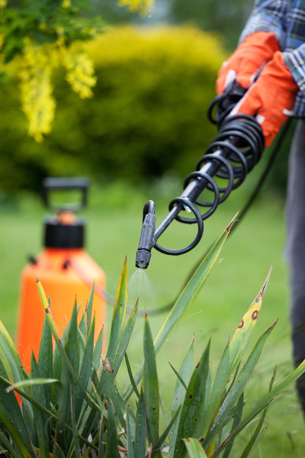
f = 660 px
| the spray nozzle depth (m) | 0.9 |
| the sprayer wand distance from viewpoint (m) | 1.1 |
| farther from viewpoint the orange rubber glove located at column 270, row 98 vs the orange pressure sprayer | orange pressure sprayer |
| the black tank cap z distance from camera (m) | 1.6 |
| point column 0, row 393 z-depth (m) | 0.9 |
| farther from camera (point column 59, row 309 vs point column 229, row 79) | point column 59, row 309 |
